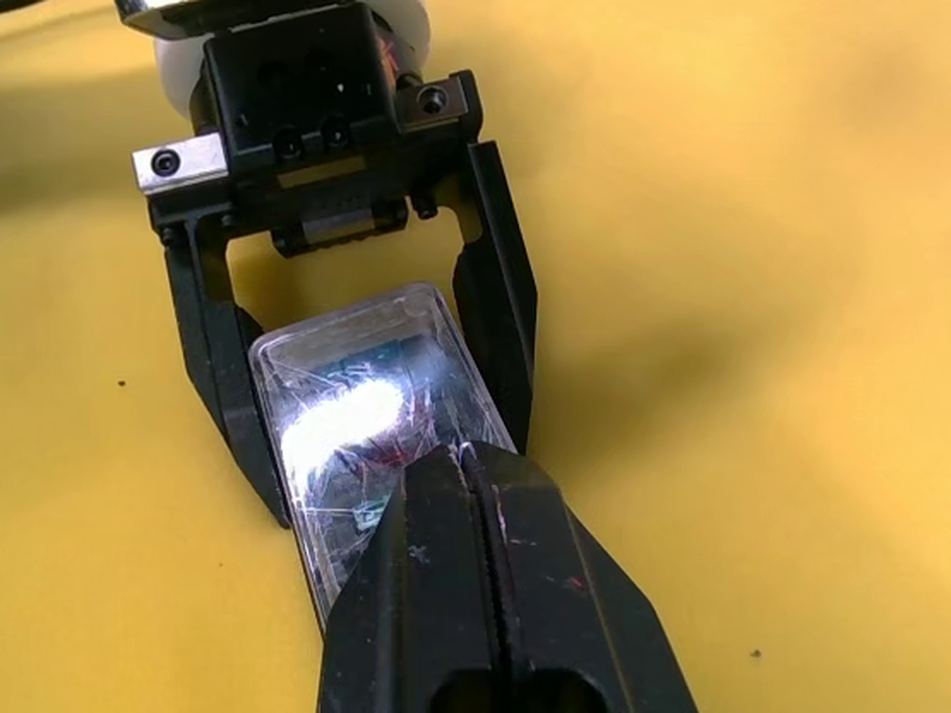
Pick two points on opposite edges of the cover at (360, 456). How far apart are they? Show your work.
Actual span: about 4.0 cm
Edges: (285, 482), (496, 410)
Span in the image = sqrt((496 - 285)^2 + (482 - 410)^2) = 223 px
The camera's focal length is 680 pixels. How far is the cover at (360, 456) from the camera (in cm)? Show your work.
Distance from the camera = focal length * actual span / span in the image = 680 * 4.0 / 223 = 12.2 cm
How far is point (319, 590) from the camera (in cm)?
10.9
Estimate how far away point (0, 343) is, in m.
0.174
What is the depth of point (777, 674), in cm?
12.4
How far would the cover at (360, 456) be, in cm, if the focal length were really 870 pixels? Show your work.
Distance from the camera = focal length * actual span / span in the image = 870 * 4.0 / 223 = 15.6 cm
